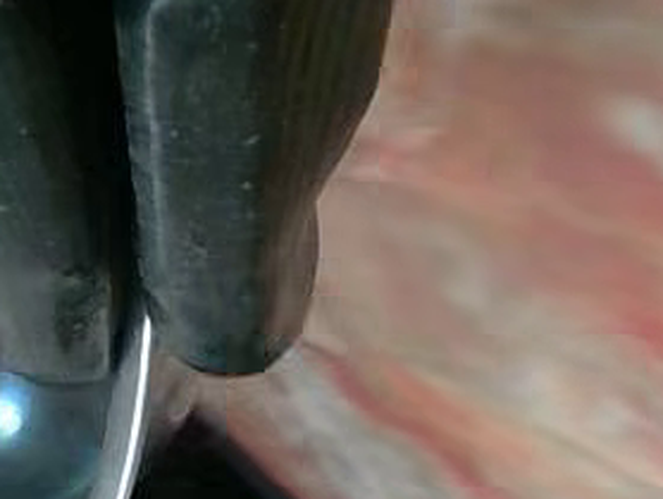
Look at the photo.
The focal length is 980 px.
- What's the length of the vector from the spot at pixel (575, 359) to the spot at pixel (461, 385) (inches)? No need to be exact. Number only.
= 4
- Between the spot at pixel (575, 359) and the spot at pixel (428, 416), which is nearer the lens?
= spot at pixel (575, 359)
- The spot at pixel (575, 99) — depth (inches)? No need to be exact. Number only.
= 11
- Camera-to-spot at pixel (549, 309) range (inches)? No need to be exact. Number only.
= 14
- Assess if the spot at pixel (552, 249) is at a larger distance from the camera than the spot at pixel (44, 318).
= yes
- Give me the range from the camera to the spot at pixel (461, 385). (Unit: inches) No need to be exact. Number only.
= 18
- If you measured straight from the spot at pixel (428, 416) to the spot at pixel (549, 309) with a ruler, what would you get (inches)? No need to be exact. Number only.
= 7
